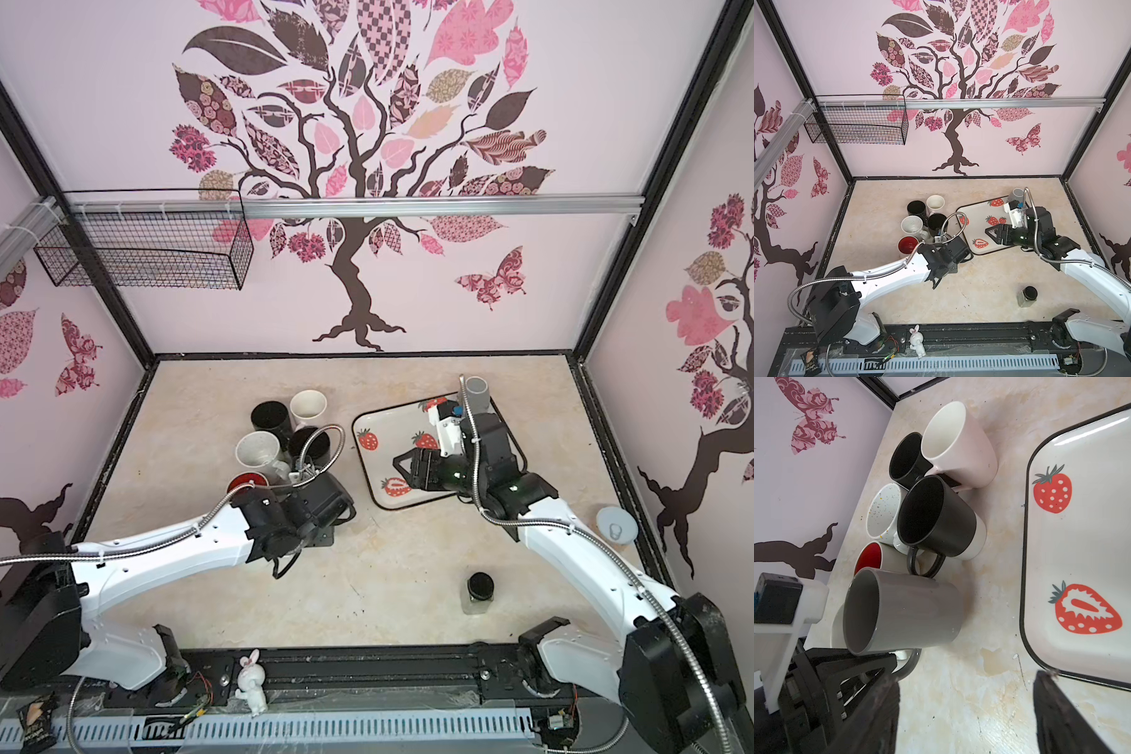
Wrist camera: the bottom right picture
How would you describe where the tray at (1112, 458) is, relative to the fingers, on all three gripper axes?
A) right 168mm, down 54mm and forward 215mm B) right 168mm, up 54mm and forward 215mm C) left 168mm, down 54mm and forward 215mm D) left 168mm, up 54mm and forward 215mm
B) right 168mm, up 54mm and forward 215mm
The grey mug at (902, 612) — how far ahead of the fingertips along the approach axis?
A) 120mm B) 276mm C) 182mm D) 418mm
A) 120mm
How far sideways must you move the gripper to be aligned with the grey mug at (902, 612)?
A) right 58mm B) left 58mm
B) left 58mm
